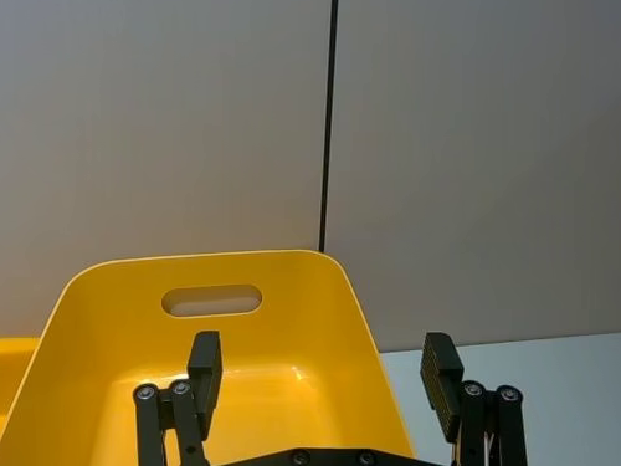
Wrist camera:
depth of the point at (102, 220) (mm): 344
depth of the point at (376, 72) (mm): 318
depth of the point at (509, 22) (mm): 313
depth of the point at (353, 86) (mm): 321
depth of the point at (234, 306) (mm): 404
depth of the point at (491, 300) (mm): 444
